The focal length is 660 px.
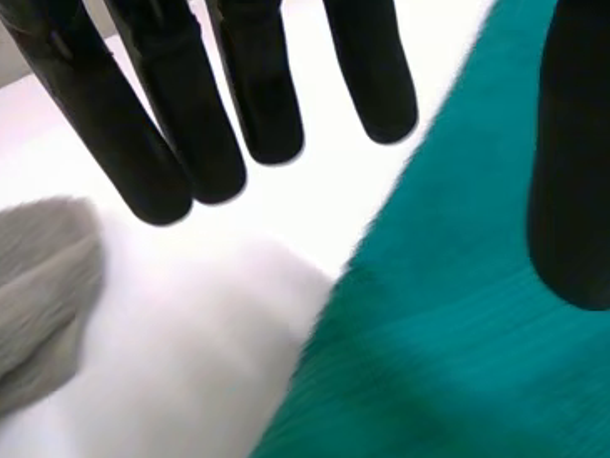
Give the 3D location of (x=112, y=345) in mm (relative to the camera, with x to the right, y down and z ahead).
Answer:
(-67, 41, 232)

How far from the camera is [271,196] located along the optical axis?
10.97 inches

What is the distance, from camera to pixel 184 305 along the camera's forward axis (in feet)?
0.782

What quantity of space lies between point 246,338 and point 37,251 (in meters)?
0.122

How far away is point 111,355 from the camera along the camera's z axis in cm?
22.8

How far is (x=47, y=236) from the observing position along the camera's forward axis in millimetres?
294

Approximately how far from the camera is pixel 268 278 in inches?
9.27

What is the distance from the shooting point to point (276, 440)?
0.582ft

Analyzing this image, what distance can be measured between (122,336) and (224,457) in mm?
74

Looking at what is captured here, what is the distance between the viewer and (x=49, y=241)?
0.292m

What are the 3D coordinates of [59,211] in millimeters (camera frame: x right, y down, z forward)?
(-113, -8, 309)

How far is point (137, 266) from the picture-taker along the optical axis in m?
0.267

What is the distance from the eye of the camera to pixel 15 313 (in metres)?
0.236

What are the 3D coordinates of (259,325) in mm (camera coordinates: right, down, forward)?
(-15, 32, 217)
